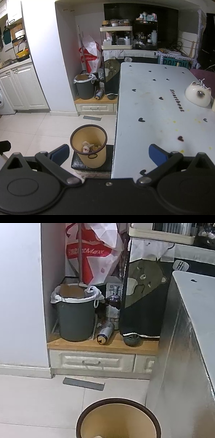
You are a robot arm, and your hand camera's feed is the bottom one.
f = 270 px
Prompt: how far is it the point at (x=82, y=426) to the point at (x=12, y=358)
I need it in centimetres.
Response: Roughly 94 cm.

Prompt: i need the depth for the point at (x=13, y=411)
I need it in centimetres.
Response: Roughly 134 cm.

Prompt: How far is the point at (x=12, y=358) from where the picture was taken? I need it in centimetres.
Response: Somewhere near 153 cm.

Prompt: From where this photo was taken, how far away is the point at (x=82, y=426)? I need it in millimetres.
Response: Looks like 739 mm.

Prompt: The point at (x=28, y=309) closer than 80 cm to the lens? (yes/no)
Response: no

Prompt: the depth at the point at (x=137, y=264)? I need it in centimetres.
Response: That's 130 cm.

